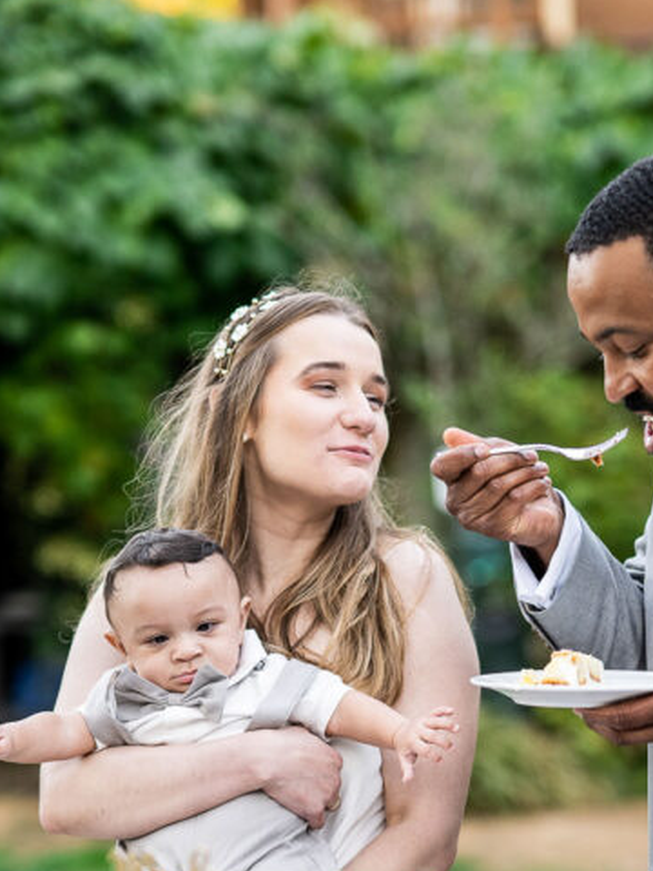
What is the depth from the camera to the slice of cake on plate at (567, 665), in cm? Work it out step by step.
Opposite edges: (520, 672), (603, 674)
True size parallel to the image plane ≈ 11.4 cm
Apparent size = sqrt((603 - 520)^2 + (674 - 672)^2) = 83 px
Focal length ≈ 1850 px
Depth = focal length * true size / apparent size = 1850 * 11.4 / 83 = 254.1 cm
